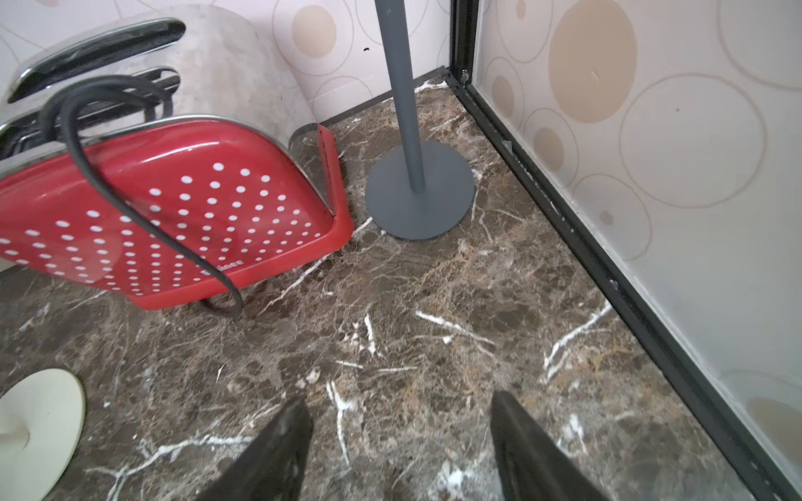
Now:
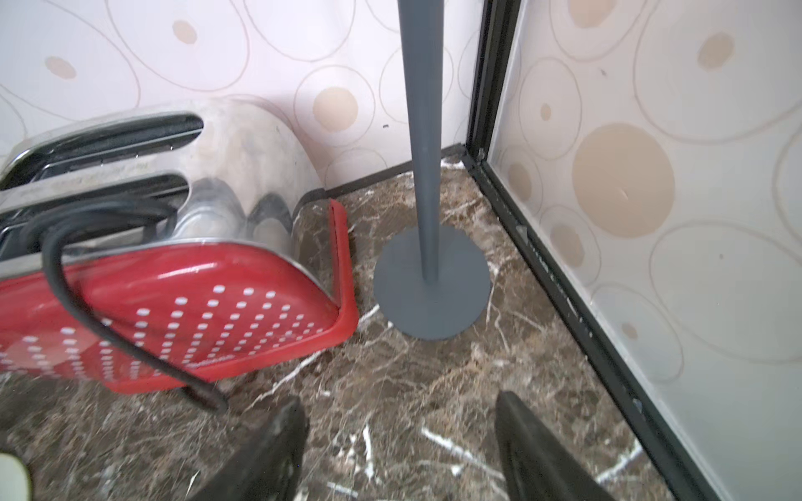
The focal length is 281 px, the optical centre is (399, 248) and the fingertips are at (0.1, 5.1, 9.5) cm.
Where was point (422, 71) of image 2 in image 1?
out of view
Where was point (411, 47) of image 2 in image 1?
out of view
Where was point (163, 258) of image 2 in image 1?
[167, 136]
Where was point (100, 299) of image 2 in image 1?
[117, 178]
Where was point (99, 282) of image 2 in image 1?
[114, 161]
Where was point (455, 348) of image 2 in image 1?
[443, 245]
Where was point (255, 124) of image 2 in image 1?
[234, 28]
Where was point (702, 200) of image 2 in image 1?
[660, 57]
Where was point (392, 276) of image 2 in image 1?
[382, 189]
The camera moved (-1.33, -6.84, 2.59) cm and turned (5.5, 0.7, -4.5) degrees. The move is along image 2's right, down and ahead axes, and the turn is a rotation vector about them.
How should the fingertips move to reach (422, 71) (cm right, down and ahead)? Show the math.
Match in image 1: out of view, so can't triangulate
Depth ~ 13.1 cm
Right of the camera ~ 1.1 cm
Down from the camera ~ -7.7 cm
Offset = (right, down, depth) - fingertips = (1.1, -7.7, 13.1) - (0.1, 5.1, 9.5) = (1.0, -12.8, 3.6) cm
Would closing now pinch that exact spot? no
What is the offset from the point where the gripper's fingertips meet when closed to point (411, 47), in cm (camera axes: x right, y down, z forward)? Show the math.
Match in image 1: out of view, so can't triangulate
Depth ~ 12.3 cm
Right of the camera ~ 0.5 cm
Down from the camera ~ -8.2 cm
Offset = (right, down, depth) - fingertips = (0.5, -8.2, 12.3) - (0.1, 5.1, 9.5) = (0.4, -13.3, 2.8) cm
Would closing now pinch that exact spot? no
